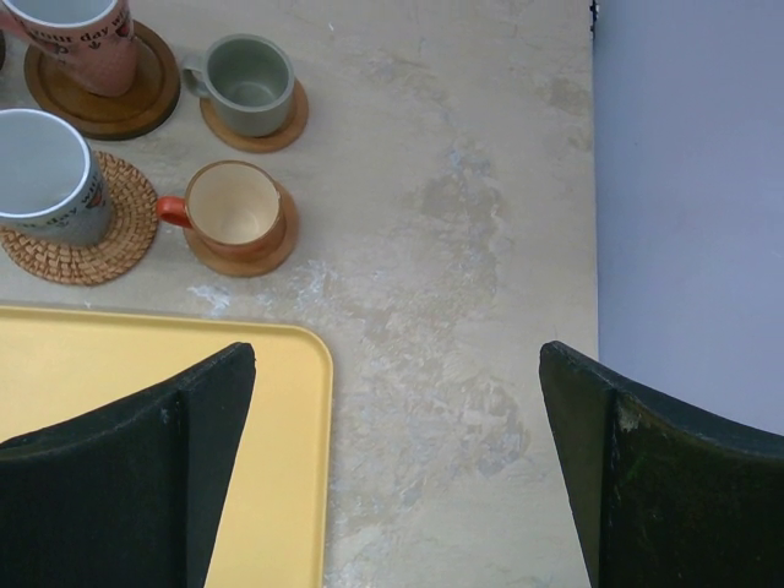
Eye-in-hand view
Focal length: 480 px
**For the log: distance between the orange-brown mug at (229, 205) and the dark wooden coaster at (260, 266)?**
6.2 cm.

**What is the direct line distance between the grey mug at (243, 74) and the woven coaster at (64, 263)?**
20.3 cm.

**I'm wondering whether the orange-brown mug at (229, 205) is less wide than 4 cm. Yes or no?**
No.

